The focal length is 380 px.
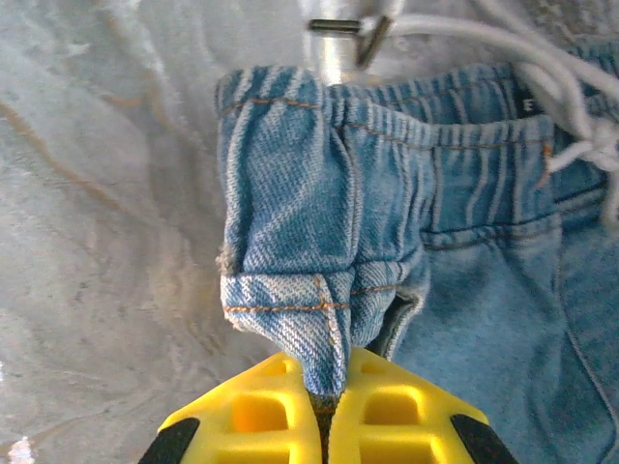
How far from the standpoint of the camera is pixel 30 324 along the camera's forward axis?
0.382ft

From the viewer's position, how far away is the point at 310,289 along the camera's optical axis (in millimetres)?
80

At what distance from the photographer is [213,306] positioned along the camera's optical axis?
140mm

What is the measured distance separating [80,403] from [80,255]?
0.162 feet

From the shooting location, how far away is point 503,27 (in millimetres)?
191

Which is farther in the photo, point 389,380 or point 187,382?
point 187,382

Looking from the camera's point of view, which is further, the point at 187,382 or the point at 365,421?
the point at 187,382

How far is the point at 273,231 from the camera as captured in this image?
8.3cm

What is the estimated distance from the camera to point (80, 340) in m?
0.123

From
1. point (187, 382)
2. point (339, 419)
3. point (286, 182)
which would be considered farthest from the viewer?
point (187, 382)

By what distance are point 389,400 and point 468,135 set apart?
0.129 m

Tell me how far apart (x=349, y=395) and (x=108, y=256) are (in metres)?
0.095

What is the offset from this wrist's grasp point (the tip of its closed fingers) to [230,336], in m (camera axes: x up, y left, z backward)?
(-0.004, 0.033, -0.050)

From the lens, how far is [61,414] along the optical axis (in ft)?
0.400

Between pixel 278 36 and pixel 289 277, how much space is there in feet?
0.343

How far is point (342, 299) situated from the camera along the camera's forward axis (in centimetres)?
8.1

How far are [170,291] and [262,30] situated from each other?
0.332 ft

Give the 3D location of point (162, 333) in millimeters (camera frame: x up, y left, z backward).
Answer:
(-36, 54, -133)

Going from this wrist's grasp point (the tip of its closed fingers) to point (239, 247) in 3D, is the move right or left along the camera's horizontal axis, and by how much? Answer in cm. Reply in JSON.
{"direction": "left", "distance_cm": 1.8}

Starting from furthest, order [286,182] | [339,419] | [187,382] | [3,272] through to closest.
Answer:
1. [187,382]
2. [3,272]
3. [286,182]
4. [339,419]

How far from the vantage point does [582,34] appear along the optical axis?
0.703ft

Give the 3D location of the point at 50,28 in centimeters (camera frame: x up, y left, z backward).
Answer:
(6.2, 8.0, -11.3)

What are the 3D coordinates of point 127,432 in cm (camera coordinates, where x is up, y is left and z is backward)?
(-7.0, 6.5, -13.1)

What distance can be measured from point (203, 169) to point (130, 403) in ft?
0.280

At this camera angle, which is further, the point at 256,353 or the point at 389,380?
the point at 256,353

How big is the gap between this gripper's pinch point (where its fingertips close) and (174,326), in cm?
6.6

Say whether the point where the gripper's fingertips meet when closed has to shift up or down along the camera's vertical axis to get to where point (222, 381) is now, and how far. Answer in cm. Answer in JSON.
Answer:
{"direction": "down", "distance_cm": 2.1}
